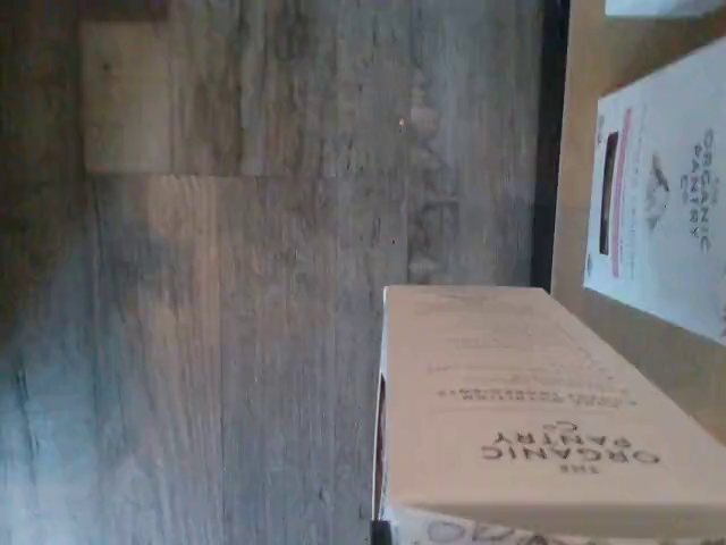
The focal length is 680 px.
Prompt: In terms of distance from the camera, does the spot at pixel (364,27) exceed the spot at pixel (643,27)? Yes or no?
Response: yes

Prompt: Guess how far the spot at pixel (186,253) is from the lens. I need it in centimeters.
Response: 52

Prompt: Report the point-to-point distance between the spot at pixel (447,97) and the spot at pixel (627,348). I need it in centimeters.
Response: 22

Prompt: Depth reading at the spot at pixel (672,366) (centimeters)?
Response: 46

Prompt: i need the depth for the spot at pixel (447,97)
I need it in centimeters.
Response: 50

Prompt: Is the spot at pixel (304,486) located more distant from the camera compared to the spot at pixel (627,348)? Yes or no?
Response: yes

